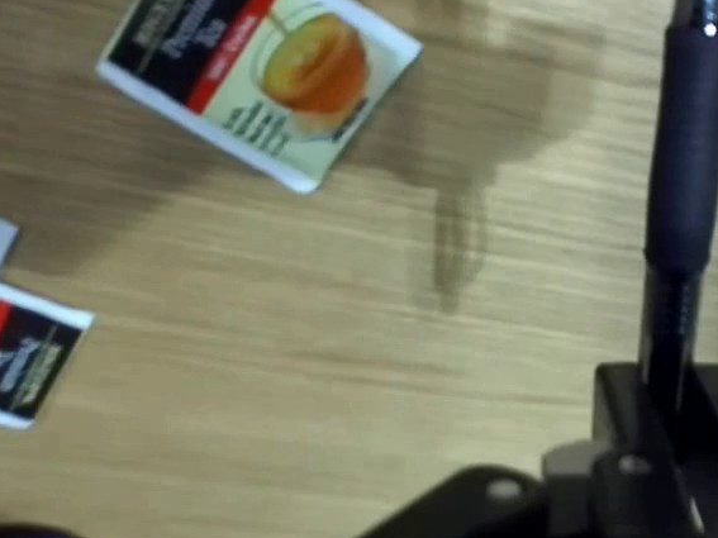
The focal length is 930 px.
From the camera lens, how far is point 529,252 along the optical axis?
290 mm

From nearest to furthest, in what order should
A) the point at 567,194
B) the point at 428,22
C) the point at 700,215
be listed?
1. the point at 700,215
2. the point at 428,22
3. the point at 567,194

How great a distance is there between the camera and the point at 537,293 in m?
0.30

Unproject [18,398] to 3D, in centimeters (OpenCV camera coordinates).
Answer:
(-11.3, 4.4, 33.0)

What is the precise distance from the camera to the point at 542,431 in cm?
33.6

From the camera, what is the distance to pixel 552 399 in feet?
1.07

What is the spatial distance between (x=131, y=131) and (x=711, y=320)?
0.19m

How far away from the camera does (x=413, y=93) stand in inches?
10.26

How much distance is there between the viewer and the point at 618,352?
31.3cm

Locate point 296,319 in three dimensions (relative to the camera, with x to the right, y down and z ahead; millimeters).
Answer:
(-19, 17, 308)

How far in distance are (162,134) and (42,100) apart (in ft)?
0.10

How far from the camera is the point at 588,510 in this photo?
0.12 meters

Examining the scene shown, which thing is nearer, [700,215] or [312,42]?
[700,215]

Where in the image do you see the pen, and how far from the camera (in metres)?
[692, 143], 0.139 metres

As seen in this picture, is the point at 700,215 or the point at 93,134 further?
the point at 93,134

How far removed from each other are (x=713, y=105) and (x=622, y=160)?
0.14 meters

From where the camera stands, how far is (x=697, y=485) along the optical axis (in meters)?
0.15
